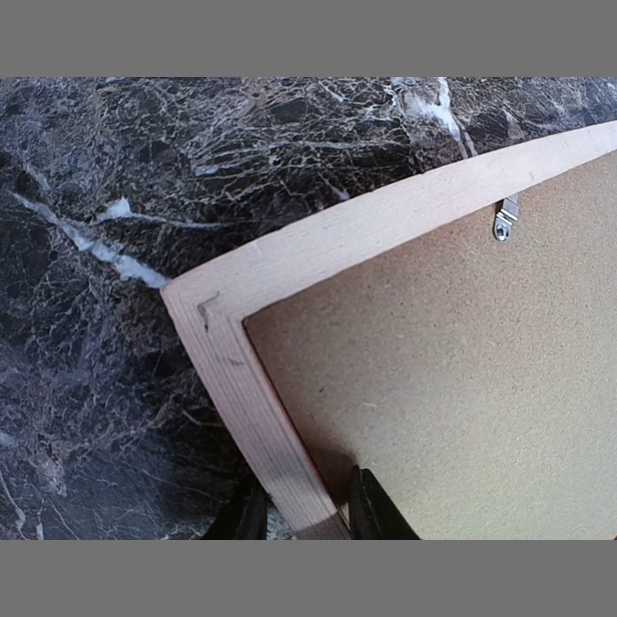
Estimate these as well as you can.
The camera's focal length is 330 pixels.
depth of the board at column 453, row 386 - 10.1 cm
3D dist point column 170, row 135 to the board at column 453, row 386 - 12.4 cm
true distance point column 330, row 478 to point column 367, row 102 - 12.9 cm
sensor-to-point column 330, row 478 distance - 9.7 cm
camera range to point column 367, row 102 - 10.0 cm
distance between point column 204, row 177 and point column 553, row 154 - 13.3 cm
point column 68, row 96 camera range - 8.2 cm
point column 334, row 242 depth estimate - 8.3 cm
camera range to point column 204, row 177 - 9.3 cm
